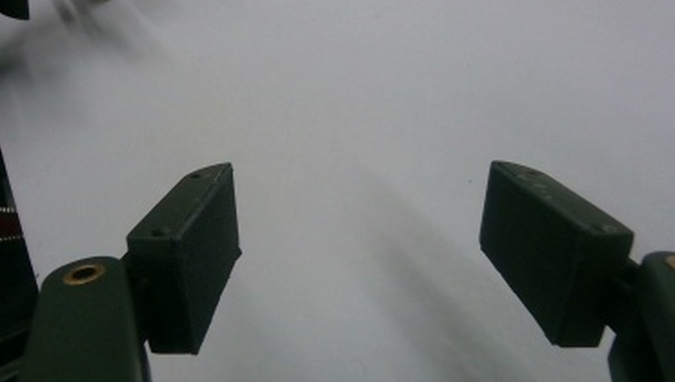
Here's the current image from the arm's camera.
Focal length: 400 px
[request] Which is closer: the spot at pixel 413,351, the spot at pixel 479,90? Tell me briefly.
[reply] The spot at pixel 413,351 is closest.
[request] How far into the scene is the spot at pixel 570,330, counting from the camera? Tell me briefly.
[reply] Around 8 cm.
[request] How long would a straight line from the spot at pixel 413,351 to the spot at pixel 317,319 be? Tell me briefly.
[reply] My estimate is 4 cm.
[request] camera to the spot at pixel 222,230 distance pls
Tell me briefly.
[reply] Depth: 9 cm.
